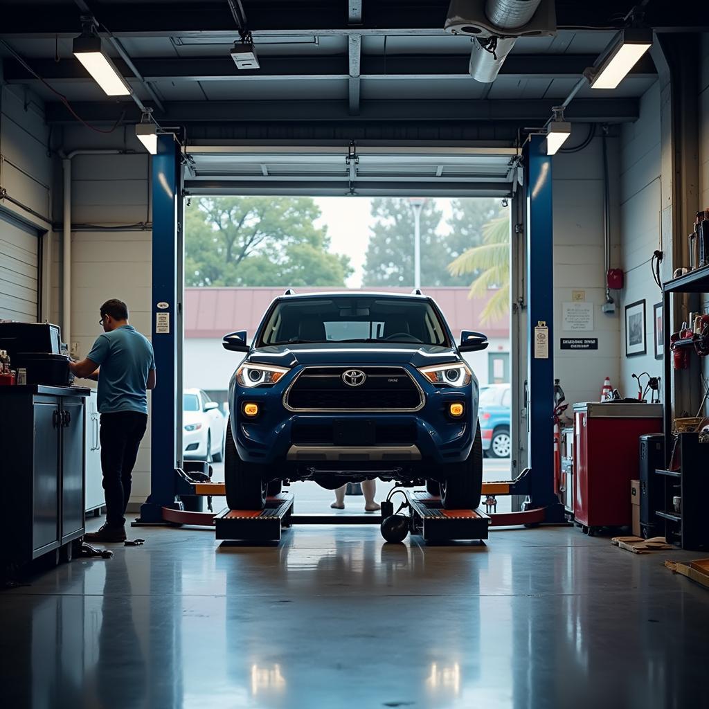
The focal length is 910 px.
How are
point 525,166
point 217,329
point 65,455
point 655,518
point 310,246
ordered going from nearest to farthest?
1. point 65,455
2. point 655,518
3. point 525,166
4. point 217,329
5. point 310,246

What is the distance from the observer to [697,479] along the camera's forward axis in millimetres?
6758

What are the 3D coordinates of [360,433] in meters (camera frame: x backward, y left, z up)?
(-6.23, -0.04, -0.54)

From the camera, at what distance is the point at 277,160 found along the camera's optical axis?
10094mm

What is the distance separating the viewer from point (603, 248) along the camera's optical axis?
10531mm

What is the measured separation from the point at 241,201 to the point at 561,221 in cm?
2777

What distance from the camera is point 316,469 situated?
21.3ft

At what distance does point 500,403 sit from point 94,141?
1109 centimetres

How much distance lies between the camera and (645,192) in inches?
380

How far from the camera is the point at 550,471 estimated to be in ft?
28.3

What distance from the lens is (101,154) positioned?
10719 millimetres

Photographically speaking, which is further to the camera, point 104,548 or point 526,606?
point 104,548

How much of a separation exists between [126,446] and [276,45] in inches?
157

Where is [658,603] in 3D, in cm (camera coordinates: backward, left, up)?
(-472, -157, -129)

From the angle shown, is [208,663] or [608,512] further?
[608,512]

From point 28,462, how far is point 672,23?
5923 mm

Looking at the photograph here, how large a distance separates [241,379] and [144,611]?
220cm

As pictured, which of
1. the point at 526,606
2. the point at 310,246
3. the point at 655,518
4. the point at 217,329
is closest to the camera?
the point at 526,606

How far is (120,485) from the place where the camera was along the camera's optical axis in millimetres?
6984

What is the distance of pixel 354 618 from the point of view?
14.1 ft

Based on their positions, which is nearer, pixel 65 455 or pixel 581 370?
pixel 65 455

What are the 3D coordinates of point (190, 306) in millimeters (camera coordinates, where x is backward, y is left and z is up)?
(-27719, 4999, 1463)

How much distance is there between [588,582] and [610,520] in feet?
8.50
